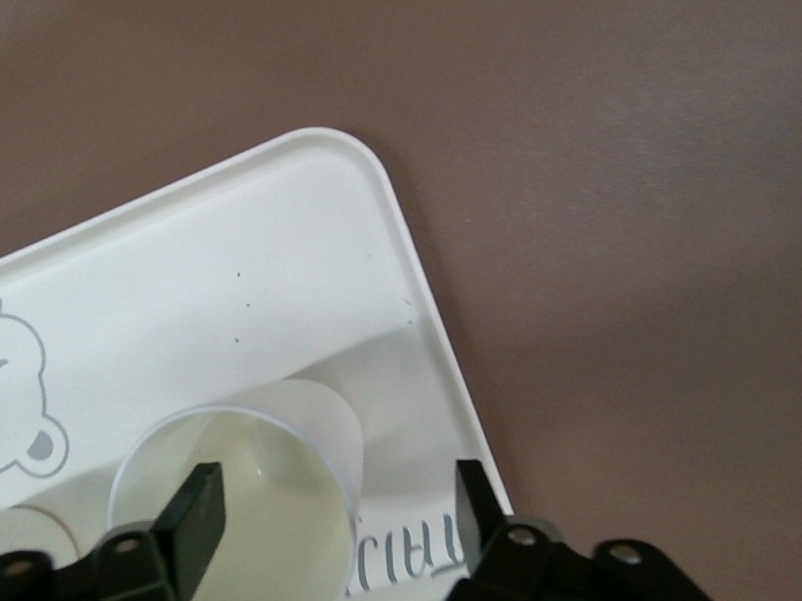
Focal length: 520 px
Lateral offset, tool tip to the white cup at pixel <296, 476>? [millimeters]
21 mm to the left, approximately.
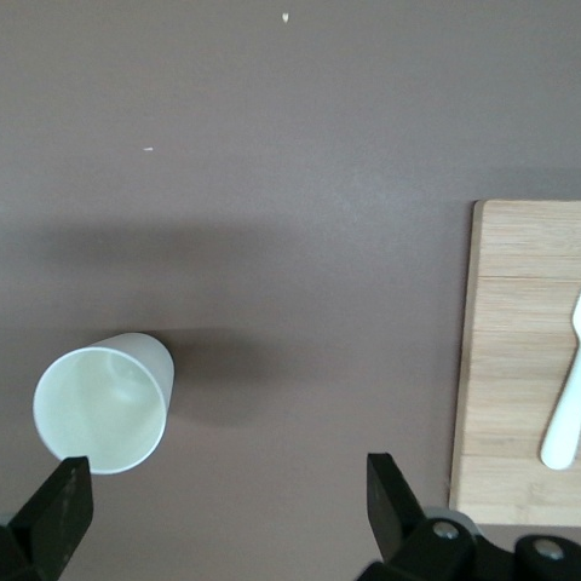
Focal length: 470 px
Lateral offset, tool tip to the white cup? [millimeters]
96 mm to the left, approximately.
